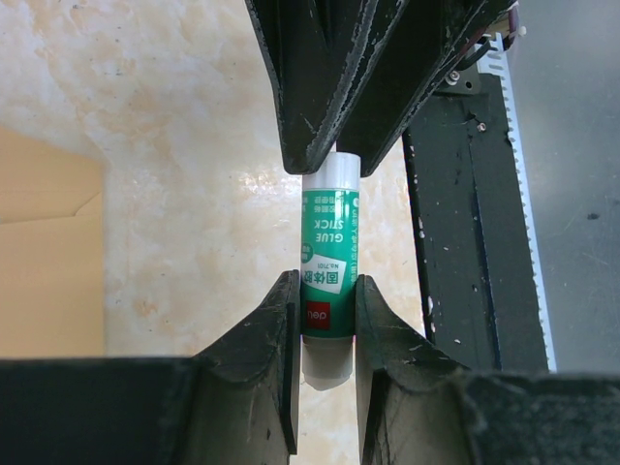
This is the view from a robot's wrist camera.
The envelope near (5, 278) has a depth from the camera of 239 millimetres.
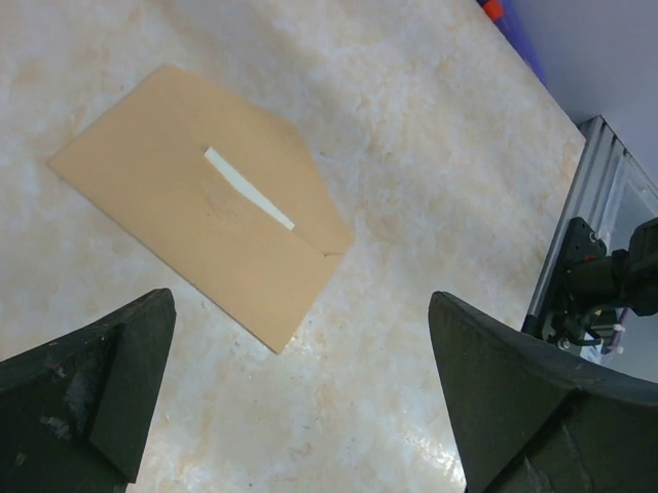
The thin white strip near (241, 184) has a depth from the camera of 371 millimetres.
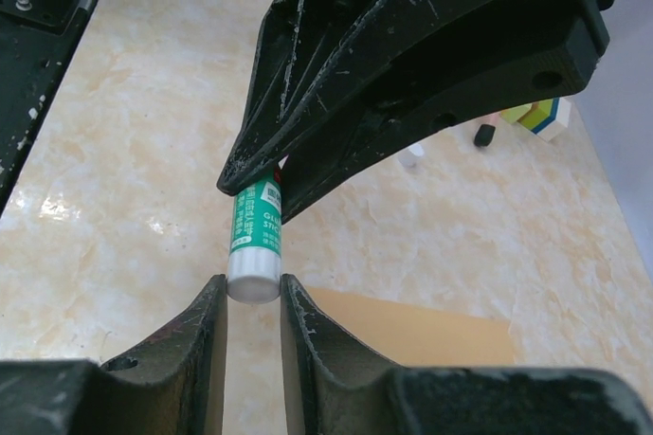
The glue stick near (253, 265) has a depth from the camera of 137 millimetres.
